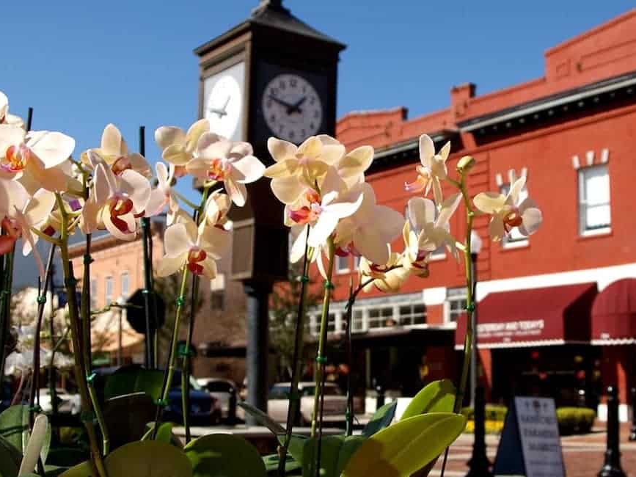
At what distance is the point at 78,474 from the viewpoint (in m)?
1.29

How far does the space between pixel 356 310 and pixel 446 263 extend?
4500 millimetres

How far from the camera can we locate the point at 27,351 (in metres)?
3.41

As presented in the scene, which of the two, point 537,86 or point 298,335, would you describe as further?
point 537,86

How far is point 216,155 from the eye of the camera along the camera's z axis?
4.88 feet

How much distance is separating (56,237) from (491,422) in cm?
1943

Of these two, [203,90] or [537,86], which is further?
[537,86]

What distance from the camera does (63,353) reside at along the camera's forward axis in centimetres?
406

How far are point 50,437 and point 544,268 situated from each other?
75.9 feet

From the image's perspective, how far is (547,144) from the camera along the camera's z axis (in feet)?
78.9

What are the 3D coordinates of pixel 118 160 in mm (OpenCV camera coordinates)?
(-258, -101, 1415)

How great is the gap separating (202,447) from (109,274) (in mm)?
39956

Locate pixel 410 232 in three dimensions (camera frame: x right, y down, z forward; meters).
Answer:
(0.14, -0.01, 1.61)

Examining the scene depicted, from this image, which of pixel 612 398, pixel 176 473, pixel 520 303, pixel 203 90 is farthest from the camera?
pixel 520 303

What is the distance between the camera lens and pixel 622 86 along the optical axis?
22044 mm

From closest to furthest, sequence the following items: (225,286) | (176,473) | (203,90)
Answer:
(176,473) → (203,90) → (225,286)

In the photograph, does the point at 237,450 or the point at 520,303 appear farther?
the point at 520,303

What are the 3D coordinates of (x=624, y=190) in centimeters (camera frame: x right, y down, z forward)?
(635, -100, 2224)

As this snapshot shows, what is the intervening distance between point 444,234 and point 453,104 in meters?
26.0

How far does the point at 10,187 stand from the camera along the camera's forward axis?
1.30 metres

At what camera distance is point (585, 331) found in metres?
22.2

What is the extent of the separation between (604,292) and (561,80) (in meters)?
5.10

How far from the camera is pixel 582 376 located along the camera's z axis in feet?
75.5
